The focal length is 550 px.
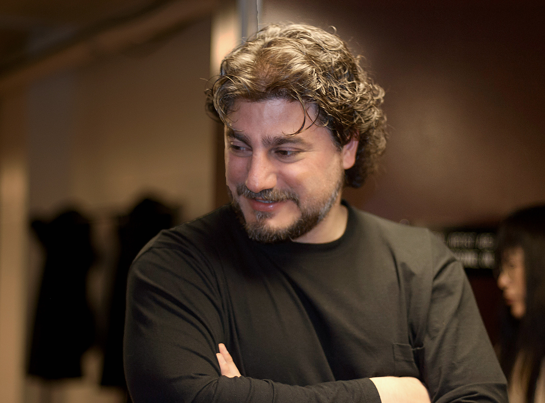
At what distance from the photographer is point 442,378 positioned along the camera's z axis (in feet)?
4.26

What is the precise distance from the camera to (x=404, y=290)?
1426 mm

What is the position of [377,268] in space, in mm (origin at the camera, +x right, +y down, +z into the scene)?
(277, 178, 1450)

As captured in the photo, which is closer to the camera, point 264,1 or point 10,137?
point 264,1

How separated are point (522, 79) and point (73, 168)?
3.64m

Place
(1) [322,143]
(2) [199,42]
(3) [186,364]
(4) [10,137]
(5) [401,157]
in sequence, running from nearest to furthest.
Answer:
(3) [186,364] < (1) [322,143] < (5) [401,157] < (2) [199,42] < (4) [10,137]

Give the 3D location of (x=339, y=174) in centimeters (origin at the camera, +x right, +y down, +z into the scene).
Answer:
(17, -7, 144)

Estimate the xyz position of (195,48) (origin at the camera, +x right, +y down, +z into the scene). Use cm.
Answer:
(-49, -98, 350)

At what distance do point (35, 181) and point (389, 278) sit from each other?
12.9ft

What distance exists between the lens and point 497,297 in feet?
7.54

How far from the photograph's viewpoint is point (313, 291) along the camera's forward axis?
1.35m

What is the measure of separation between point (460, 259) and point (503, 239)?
0.19m

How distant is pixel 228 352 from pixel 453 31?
1.53 m

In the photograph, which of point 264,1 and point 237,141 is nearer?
point 237,141

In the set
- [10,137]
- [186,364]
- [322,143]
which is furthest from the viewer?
[10,137]

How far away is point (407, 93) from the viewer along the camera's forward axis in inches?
81.0

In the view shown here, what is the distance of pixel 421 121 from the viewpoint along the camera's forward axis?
2.11 metres

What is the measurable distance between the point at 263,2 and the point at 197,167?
6.19 feet

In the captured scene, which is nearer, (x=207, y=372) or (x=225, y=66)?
(x=207, y=372)

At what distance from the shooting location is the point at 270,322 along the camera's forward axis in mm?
1313

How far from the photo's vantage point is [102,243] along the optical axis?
411 cm

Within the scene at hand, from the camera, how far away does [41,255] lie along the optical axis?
14.9 feet

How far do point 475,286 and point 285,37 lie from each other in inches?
56.1
